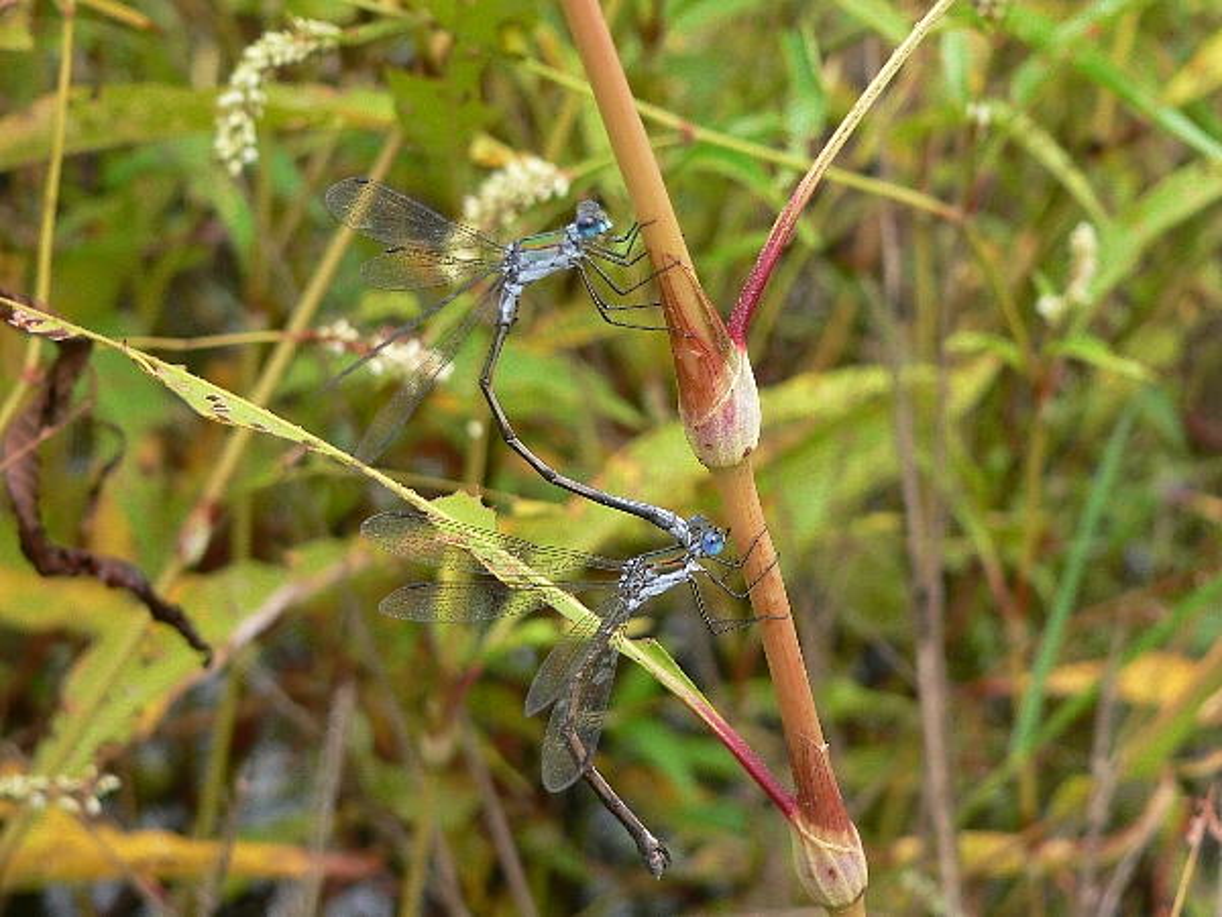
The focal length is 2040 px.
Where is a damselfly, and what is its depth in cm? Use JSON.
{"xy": [528, 591], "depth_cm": 16.5}
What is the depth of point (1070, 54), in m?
0.192
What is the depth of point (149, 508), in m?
0.225
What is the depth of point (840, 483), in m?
0.234
